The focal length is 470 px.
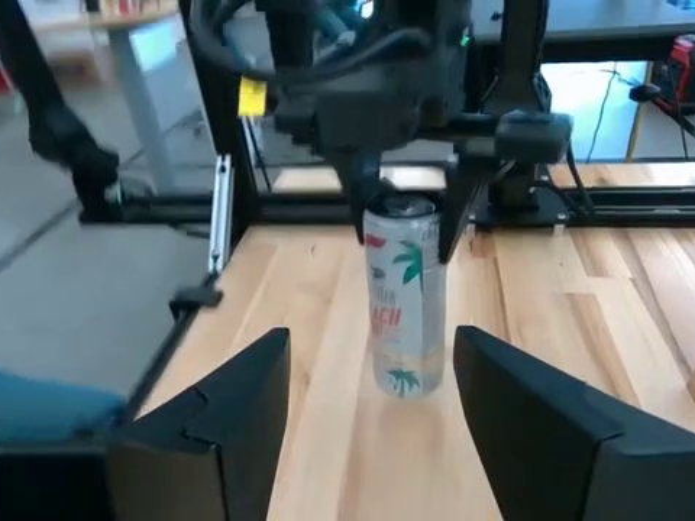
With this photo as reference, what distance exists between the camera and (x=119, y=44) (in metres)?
2.160

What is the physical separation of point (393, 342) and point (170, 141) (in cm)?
271.7

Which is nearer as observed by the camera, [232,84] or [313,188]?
[232,84]

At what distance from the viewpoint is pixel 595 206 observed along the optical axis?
2.029 feet

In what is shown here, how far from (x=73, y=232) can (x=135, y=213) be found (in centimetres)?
199.5

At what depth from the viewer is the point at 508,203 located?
60.9 cm

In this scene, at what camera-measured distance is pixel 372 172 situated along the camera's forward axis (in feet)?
1.072

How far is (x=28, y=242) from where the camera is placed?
231.5 centimetres

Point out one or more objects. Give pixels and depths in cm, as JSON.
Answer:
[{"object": "can", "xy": [403, 311], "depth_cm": 33.0}]

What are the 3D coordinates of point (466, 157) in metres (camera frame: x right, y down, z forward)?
(0.069, -0.060, 0.274)

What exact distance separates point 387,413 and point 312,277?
0.212 metres

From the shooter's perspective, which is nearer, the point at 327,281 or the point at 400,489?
the point at 400,489

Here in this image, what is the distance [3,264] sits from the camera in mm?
2162

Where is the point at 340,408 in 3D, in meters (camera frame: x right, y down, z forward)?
(-0.006, 0.128, 0.404)

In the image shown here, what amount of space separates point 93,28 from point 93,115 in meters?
2.007

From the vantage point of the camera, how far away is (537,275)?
53.0 cm

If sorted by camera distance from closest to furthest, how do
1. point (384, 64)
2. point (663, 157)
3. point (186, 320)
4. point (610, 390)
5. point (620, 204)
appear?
point (384, 64), point (610, 390), point (186, 320), point (620, 204), point (663, 157)

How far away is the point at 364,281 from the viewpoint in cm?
54.6
